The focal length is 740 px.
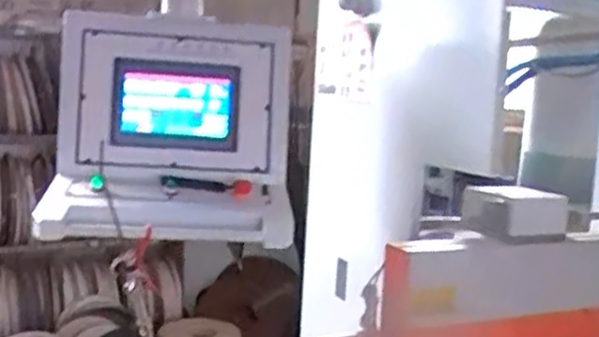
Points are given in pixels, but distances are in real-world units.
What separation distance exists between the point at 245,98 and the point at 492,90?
1.685 ft

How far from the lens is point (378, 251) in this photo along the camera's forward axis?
1.791 meters

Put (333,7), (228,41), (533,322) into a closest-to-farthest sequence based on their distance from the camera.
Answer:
(533,322) < (228,41) < (333,7)

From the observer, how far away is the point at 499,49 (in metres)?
1.364

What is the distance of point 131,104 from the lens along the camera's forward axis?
1561 mm

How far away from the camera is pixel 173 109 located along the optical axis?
1.560 metres

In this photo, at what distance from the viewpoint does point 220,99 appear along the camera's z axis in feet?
5.133

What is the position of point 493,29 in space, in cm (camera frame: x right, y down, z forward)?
(35.9, -25.7, 136.4)

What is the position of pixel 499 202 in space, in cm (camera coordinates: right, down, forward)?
(42.3, 7.1, 154.8)

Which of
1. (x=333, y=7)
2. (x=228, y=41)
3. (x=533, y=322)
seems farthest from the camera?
(x=333, y=7)

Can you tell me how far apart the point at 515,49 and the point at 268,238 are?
1825 millimetres

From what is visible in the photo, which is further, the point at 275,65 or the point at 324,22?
the point at 324,22

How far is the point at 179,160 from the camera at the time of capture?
1.565 metres

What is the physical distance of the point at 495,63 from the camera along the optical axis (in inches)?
55.27

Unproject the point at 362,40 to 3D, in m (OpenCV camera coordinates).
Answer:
(0.142, -0.287, 1.664)

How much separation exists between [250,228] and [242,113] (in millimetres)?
285

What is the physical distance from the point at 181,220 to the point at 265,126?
27.6cm

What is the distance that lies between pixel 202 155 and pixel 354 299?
574 mm

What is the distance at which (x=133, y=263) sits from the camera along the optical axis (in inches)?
52.98

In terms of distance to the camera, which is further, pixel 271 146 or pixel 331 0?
pixel 331 0

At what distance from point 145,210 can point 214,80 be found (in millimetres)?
318

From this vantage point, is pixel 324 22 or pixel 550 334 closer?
pixel 550 334

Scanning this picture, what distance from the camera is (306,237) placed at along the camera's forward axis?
6.936 ft
